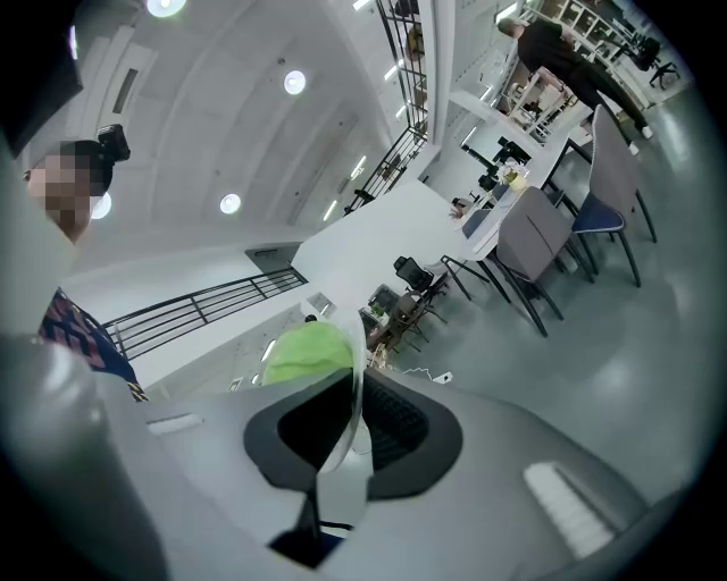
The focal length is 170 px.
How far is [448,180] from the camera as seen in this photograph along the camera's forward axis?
17.554 feet

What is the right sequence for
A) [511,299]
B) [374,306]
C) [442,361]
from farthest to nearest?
[374,306]
[442,361]
[511,299]

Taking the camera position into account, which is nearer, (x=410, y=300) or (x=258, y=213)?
(x=410, y=300)

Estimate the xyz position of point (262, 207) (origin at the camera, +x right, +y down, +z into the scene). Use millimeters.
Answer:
(-3704, -3009, 5689)

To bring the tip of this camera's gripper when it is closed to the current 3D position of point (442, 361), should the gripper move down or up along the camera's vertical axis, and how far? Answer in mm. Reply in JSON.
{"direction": "down", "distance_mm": 811}

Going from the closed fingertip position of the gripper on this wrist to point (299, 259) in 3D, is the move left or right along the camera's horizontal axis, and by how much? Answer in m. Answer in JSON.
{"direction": "left", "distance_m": 1.917}

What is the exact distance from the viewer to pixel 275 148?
428.8 cm

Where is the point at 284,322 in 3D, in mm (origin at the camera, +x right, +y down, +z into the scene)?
(-2157, 1028, 4589)

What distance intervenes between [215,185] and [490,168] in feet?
29.29

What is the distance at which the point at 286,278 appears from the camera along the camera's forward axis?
16.909ft

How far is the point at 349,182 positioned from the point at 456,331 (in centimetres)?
851.4

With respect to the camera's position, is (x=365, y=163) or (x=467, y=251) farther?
(x=365, y=163)

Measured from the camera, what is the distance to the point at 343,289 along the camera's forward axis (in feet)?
16.01

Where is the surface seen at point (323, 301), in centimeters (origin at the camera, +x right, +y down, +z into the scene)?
(-125.8, 49.2, 564.5)

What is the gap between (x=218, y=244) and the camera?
161.47 inches

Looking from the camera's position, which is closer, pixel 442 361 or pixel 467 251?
pixel 467 251

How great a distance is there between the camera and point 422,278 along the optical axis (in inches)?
144.67

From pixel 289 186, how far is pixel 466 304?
702.8 cm

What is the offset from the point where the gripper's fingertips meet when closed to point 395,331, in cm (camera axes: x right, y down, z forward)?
(55.8, 66.7, 254.4)

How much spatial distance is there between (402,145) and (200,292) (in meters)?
7.35

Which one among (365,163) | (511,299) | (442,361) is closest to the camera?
(511,299)

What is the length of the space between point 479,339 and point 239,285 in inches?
190.83

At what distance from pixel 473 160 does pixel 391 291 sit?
5.92m

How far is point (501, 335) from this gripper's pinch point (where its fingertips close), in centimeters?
173.5

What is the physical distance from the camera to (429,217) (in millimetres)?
3711

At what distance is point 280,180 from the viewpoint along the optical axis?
541.0 cm

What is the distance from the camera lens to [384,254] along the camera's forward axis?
4240 millimetres
